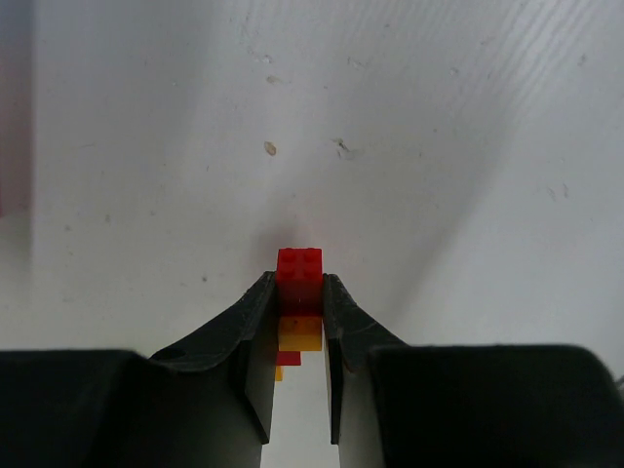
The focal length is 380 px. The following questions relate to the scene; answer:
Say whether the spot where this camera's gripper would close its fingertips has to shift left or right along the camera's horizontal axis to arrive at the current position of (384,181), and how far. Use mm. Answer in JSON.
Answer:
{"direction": "right", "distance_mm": 33}

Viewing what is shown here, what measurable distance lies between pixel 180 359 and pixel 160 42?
4.29 inches

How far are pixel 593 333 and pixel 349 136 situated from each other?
0.152 meters

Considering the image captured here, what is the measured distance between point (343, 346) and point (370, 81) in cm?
9.3

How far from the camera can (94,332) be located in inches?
7.76

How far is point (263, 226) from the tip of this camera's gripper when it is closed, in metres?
0.029

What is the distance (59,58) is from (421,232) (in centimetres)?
14.8

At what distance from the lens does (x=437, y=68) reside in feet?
0.416

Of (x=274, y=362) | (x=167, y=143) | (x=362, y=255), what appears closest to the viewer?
(x=274, y=362)

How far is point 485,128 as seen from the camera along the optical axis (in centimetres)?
13.6

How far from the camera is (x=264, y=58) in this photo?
5.05 inches

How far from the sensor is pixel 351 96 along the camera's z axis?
0.435 feet

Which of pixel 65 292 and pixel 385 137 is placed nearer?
pixel 385 137

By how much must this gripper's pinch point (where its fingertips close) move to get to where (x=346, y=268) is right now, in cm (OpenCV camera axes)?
(2.0, -0.3, 1.9)

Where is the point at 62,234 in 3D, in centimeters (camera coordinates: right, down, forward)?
(-11.2, -0.2, 16.8)

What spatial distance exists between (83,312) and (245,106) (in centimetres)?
13.5

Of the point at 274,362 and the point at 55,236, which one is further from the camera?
the point at 55,236

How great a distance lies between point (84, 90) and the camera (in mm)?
136

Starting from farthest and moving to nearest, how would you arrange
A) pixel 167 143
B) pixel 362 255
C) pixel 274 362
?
pixel 362 255
pixel 167 143
pixel 274 362

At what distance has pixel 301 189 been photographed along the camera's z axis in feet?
0.496

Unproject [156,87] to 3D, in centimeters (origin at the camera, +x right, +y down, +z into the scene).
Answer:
(-5.6, -5.4, 13.4)

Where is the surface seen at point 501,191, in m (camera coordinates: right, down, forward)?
(0.072, -0.019, 0.147)

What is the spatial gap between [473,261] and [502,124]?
58 millimetres

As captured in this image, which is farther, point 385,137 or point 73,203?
point 73,203

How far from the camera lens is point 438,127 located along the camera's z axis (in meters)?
0.136

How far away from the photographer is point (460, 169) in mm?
144

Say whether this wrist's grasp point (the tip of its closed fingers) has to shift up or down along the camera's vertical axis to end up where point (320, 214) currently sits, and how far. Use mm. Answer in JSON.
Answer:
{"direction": "up", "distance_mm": 26}
